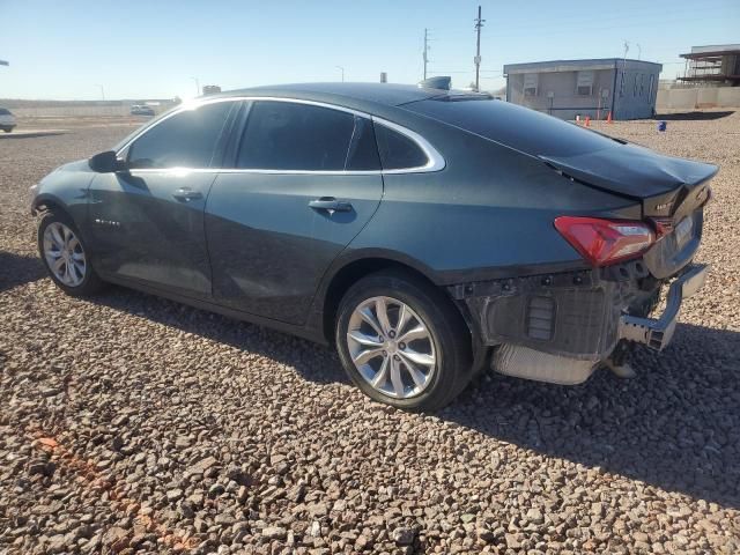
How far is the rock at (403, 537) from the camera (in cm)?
233.8
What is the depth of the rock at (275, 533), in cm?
237.8
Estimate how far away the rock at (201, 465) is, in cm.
280.0
